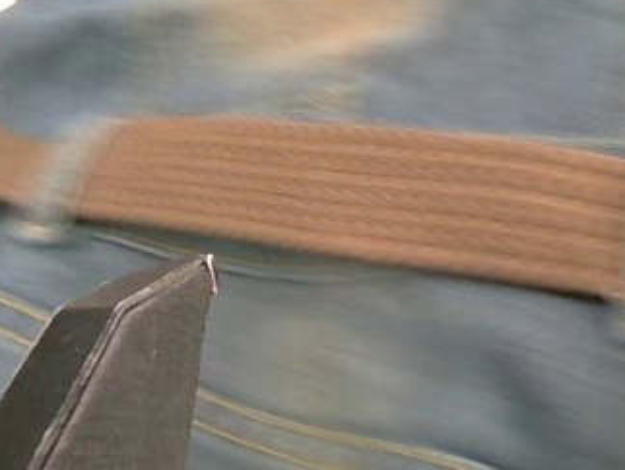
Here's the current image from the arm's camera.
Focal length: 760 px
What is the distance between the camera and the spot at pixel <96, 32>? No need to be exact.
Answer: Somewhere near 27 cm.
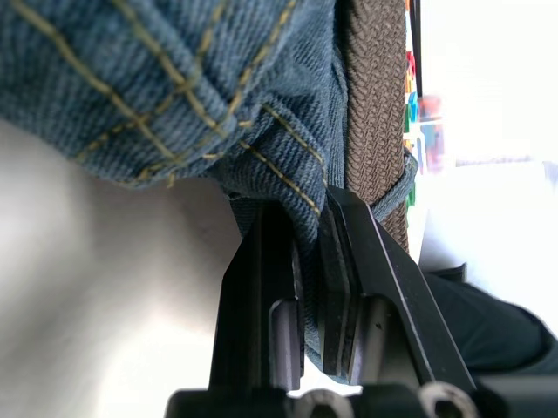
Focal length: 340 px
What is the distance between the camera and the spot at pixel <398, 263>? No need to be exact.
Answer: Somewhere near 6 cm.
